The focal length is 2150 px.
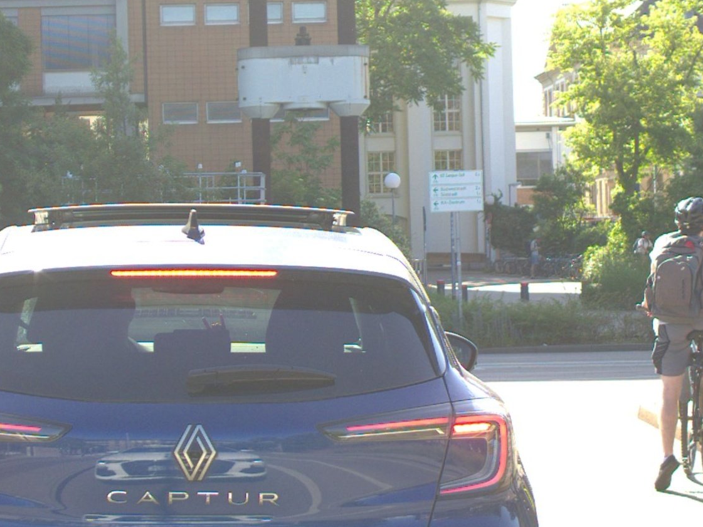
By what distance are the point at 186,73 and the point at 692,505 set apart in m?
67.9

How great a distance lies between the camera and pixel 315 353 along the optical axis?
16.7ft

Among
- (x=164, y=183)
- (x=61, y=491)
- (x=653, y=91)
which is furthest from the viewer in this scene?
(x=653, y=91)

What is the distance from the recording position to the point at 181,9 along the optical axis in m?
79.3

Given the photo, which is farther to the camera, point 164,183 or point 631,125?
point 631,125

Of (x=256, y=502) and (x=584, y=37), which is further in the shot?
(x=584, y=37)

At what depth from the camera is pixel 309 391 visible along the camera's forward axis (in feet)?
16.1

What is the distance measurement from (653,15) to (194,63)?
57.6ft

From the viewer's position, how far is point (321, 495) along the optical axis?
4.89 metres

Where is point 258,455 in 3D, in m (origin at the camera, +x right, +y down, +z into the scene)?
(-0.21, 0.43, 4.85)

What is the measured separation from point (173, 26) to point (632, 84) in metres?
16.9

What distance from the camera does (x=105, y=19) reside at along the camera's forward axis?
79284mm

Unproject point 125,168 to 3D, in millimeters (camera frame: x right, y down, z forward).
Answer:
(-4336, -1816, 41049)

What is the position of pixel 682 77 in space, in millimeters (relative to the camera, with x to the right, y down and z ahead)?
(11656, -6518, 76247)

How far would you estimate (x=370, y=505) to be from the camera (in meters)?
4.89

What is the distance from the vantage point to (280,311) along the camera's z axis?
198 inches

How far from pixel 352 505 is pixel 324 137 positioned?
210 feet

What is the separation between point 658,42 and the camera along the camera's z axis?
262ft

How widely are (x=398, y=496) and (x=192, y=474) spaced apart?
1.61ft

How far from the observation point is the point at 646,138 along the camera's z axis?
7701cm

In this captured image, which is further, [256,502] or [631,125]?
[631,125]

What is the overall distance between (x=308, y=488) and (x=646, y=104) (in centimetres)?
7186

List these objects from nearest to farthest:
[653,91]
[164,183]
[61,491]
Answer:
1. [61,491]
2. [164,183]
3. [653,91]
